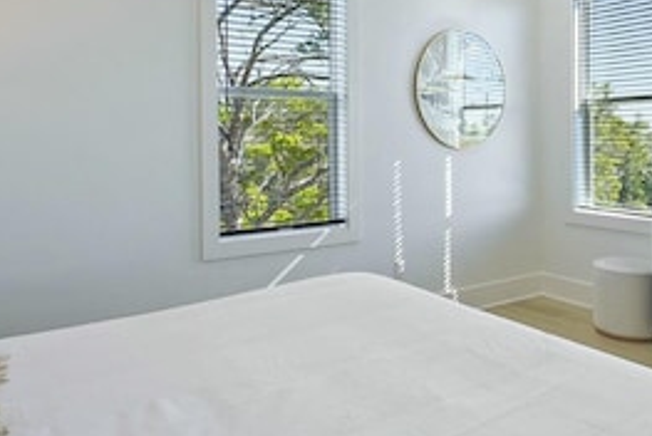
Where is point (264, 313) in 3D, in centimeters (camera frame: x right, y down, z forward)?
(-19, 30, 213)

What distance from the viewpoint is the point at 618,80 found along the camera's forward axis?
4032 mm

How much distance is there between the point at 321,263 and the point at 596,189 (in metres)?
2.09

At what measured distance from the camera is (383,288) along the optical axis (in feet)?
7.66

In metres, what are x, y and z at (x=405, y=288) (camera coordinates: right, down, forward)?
(0.30, 0.24, 2.31)

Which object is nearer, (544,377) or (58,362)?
(544,377)

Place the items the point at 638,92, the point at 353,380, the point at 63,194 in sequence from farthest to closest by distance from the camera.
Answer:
1. the point at 638,92
2. the point at 63,194
3. the point at 353,380

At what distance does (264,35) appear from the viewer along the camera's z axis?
341 centimetres

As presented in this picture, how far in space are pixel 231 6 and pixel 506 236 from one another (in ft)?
8.41

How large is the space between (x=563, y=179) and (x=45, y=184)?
133 inches

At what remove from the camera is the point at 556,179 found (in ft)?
14.8

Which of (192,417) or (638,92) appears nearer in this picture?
(192,417)

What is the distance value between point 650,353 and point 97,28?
3.42 m

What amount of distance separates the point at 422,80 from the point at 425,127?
31cm

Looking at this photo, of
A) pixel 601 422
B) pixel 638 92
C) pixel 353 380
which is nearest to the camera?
pixel 601 422

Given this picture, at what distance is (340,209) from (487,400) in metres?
2.40

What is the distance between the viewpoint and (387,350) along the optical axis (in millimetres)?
1768

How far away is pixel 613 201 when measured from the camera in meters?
4.20

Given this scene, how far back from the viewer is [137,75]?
3059 millimetres

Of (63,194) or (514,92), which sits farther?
(514,92)

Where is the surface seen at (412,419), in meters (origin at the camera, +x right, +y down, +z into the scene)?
(0.19, 0.41, 1.36)

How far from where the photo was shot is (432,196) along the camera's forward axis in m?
4.11

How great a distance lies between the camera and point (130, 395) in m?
1.57
